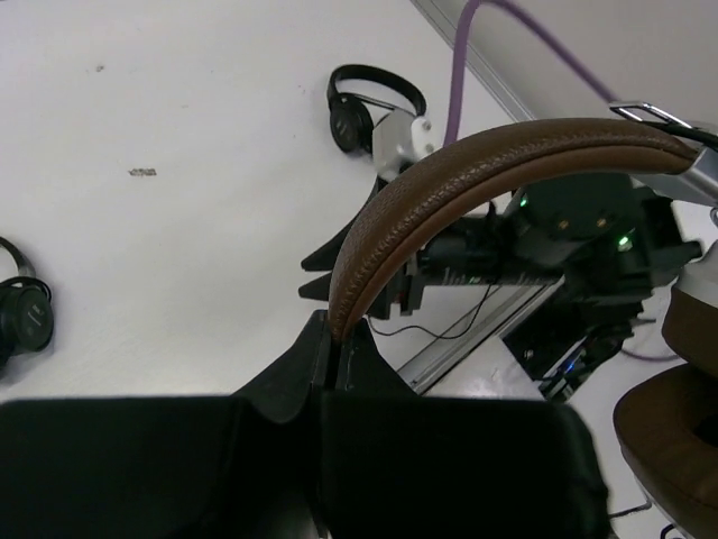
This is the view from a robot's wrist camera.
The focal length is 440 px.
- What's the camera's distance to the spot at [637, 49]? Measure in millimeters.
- Close to 628 mm.
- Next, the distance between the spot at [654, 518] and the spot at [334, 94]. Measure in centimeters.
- The distance is about 69.7 cm.
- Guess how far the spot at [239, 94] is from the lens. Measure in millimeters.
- It's about 620 mm away.
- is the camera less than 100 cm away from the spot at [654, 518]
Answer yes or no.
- yes
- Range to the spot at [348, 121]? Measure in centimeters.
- Estimated at 59.0 cm.
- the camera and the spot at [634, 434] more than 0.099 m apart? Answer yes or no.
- yes
